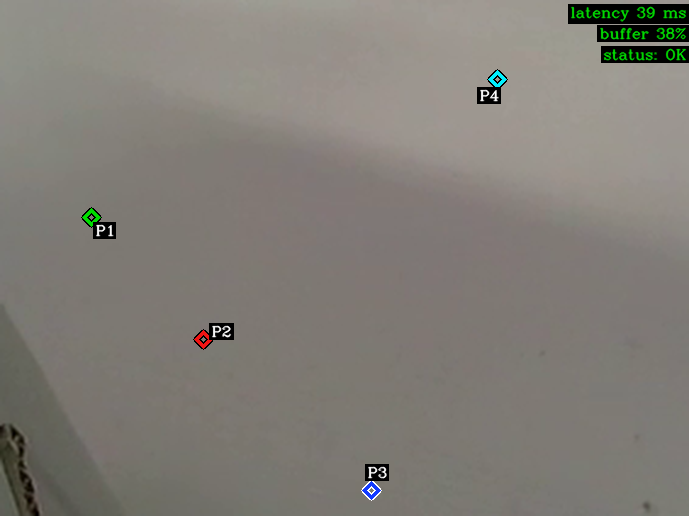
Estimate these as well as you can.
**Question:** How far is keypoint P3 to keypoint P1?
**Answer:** 159 millimeters.

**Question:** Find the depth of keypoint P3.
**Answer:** 289 millimeters.

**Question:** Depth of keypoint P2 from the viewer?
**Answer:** 331 millimeters.

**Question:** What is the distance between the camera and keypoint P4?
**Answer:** 356 millimeters.

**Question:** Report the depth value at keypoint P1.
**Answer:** 372 millimeters.

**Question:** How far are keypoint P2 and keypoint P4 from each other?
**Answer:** 145 millimeters.

